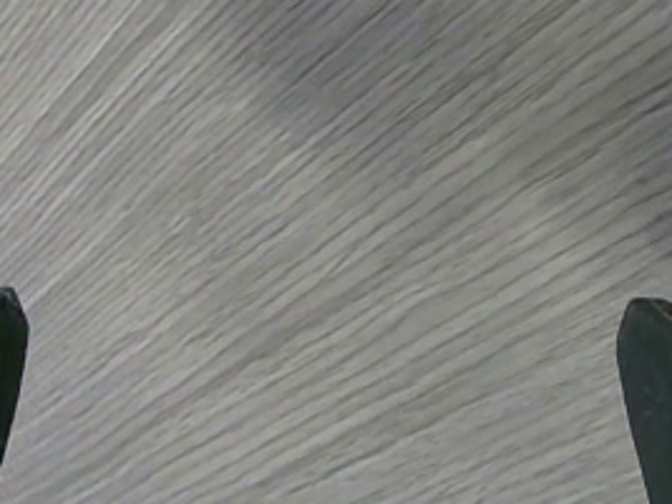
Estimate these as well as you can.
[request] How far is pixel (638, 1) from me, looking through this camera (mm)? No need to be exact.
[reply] 149 mm
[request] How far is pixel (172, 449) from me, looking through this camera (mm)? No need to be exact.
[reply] 243 mm
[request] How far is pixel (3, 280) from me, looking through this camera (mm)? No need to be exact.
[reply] 247 mm
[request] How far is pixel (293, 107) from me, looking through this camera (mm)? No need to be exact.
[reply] 186 mm
